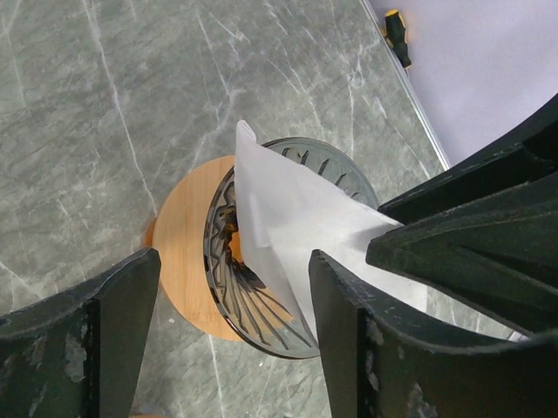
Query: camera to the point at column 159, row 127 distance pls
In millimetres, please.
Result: It's roughly 365 mm from the lens.
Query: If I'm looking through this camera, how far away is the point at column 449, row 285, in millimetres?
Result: 154 mm from the camera.
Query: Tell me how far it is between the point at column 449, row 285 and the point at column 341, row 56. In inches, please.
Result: 16.2 in or so.
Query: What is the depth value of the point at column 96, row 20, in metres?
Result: Its depth is about 0.345 m.
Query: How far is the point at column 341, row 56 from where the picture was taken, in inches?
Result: Estimated at 19.5 in.
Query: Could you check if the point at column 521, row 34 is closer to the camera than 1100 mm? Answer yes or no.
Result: yes
